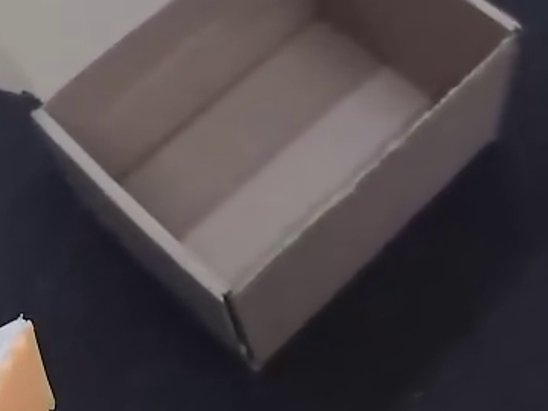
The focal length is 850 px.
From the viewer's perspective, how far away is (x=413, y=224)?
403 mm

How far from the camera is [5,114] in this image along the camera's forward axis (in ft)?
1.508

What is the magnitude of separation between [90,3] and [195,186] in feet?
0.365

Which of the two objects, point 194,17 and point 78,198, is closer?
point 194,17

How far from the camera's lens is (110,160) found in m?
0.412

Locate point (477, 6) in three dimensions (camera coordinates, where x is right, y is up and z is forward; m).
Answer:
(0.088, 0.087, 0.352)

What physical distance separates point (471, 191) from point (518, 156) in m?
0.033

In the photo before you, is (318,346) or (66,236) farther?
(66,236)

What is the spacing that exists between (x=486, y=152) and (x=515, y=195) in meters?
0.028

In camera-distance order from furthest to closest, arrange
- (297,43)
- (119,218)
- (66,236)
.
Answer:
(297,43)
(66,236)
(119,218)

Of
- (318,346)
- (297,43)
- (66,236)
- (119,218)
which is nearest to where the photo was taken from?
(119,218)

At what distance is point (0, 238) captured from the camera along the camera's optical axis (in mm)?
422

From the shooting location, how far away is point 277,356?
0.378m

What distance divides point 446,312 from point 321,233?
0.092 metres

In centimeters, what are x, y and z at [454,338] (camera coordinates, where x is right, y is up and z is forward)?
(8.2, -6.1, 37.4)

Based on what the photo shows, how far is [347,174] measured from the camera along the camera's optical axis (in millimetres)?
418

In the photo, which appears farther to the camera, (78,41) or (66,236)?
(66,236)

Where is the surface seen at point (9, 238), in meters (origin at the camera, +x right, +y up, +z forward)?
(-0.141, -0.017, 0.421)

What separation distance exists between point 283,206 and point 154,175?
7.0 cm

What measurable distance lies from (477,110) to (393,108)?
7.2cm

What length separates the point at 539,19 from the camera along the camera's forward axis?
458mm

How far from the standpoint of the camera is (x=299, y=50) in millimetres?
457

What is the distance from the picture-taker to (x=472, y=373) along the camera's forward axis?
1.196 ft
